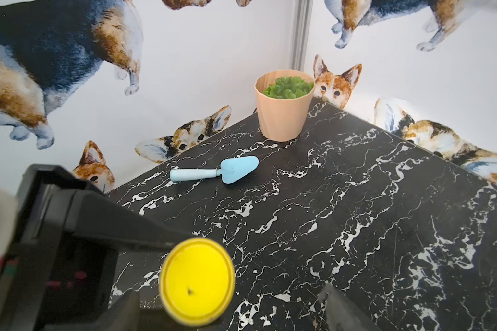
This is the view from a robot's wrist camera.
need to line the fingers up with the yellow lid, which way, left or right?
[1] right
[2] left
2
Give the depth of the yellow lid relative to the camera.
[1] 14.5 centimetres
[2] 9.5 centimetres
2
